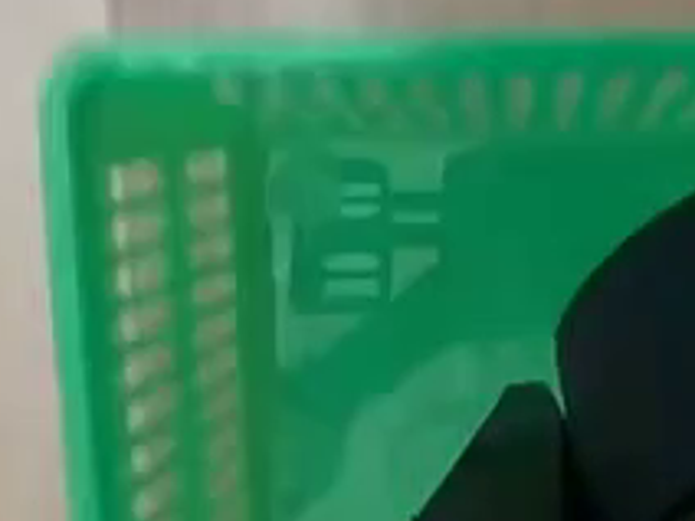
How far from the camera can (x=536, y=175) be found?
0.19 m

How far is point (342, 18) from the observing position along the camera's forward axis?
0.20m

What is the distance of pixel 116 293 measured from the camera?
0.535ft

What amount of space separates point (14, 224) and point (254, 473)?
2.62 inches

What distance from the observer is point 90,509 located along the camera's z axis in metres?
0.16

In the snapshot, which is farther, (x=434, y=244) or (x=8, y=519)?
(x=8, y=519)

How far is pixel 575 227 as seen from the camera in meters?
0.20

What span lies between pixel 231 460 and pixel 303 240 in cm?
4.6

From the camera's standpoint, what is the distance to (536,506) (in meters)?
0.07

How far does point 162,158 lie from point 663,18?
92 millimetres

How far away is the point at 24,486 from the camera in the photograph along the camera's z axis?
22.0 centimetres

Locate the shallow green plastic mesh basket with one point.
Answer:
(480, 316)

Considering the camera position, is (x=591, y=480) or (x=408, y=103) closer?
(x=591, y=480)

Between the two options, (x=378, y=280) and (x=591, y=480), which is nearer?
(x=591, y=480)

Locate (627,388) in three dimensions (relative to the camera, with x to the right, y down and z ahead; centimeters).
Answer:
(2.3, 1.1, 8.6)

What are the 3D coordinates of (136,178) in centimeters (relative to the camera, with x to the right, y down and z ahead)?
(-3.2, -1.3, 16.9)

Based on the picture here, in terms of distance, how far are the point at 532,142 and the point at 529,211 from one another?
13 mm

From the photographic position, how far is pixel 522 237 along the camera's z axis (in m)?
0.20
